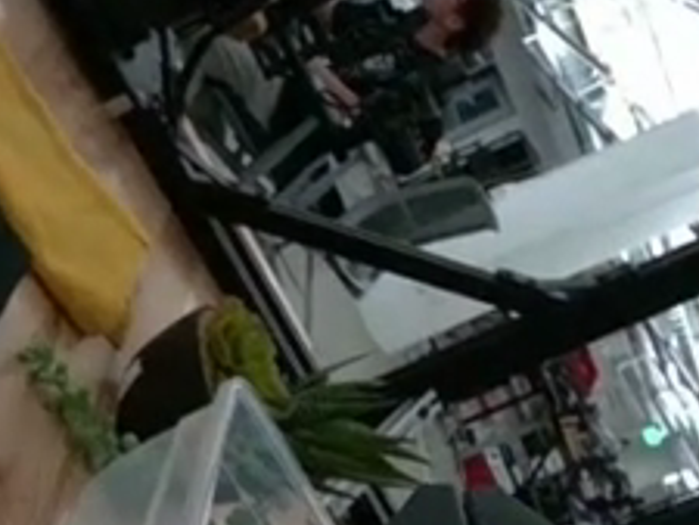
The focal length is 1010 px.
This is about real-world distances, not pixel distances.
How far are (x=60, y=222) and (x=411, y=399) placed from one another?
39.4 centimetres

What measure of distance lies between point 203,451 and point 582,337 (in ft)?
1.69

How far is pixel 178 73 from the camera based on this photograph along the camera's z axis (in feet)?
2.58

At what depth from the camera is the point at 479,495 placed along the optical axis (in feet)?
0.34

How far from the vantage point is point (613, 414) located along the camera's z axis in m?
4.16

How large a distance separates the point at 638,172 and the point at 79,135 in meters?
3.42

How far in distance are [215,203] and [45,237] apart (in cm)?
29.9

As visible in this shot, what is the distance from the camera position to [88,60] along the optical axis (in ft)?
2.38

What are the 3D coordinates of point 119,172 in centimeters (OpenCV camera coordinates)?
(-15.5, -5.9, 69.5)

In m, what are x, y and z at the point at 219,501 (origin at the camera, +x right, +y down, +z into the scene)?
(-0.059, 0.108, 0.448)

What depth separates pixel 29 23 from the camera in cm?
65.5

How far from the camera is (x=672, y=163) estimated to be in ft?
12.48

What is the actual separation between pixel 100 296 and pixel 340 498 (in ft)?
1.11

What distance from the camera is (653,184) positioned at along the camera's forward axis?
3.81 m

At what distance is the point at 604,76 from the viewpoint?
431.0 centimetres

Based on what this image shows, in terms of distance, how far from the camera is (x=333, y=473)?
1.696 ft

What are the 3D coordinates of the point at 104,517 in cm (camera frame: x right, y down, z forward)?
(-9.3, 9.7, 37.7)

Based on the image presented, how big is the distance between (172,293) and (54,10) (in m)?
0.21
